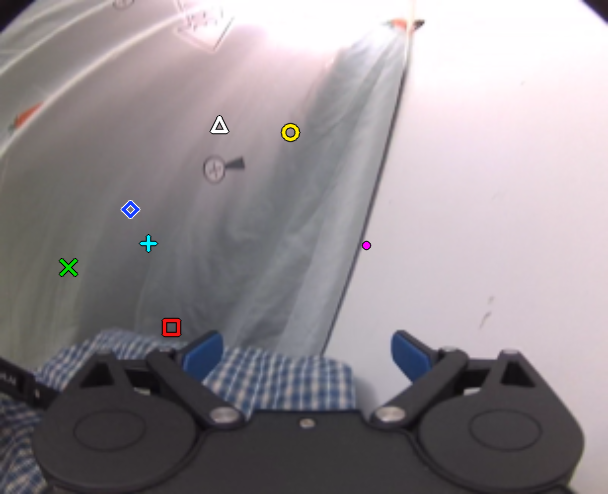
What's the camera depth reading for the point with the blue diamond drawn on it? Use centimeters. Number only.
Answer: 23
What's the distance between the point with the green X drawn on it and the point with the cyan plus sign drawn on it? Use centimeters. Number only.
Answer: 9
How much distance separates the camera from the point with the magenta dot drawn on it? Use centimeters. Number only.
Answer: 29
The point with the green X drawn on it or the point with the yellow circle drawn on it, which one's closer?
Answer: point with the green X drawn on it
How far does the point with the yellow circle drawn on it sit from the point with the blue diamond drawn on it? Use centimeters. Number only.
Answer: 18
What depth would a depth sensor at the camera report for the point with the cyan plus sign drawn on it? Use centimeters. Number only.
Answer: 24
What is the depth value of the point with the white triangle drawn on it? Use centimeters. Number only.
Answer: 26
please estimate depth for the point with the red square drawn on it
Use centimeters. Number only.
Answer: 26
